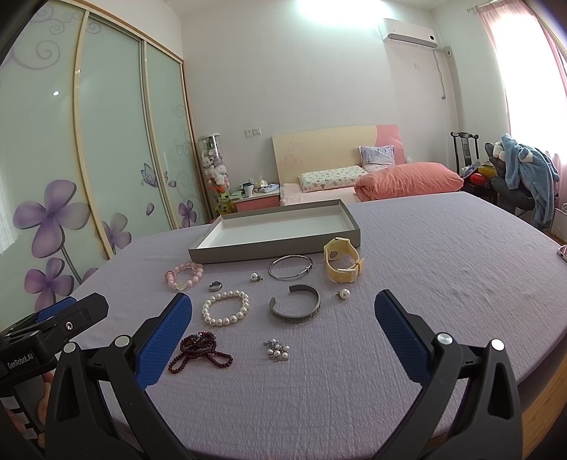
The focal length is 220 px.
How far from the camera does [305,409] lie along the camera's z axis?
0.14 meters

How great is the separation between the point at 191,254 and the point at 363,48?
2.87 meters

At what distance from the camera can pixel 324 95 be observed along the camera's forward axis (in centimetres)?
208.5

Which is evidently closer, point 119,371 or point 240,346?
point 119,371

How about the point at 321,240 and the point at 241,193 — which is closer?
the point at 321,240

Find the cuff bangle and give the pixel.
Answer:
(295, 309)

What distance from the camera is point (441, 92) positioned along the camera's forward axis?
76.72 inches

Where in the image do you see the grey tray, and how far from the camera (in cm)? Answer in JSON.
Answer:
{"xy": [273, 230], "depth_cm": 51.4}

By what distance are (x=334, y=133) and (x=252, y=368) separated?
7.882ft

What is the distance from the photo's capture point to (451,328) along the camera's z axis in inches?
6.75

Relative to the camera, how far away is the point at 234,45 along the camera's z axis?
1839mm

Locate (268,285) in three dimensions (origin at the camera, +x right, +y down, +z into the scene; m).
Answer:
(-0.023, 0.083, 0.322)

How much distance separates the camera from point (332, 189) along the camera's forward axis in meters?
1.96

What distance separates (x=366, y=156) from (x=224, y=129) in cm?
158.2

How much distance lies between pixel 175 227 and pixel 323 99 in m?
2.01

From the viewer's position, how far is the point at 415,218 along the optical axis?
445 millimetres

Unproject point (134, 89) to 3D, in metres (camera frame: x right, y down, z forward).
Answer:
(-1.156, -1.089, 1.155)

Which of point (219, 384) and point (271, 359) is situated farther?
point (271, 359)

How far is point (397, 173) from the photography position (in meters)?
1.24
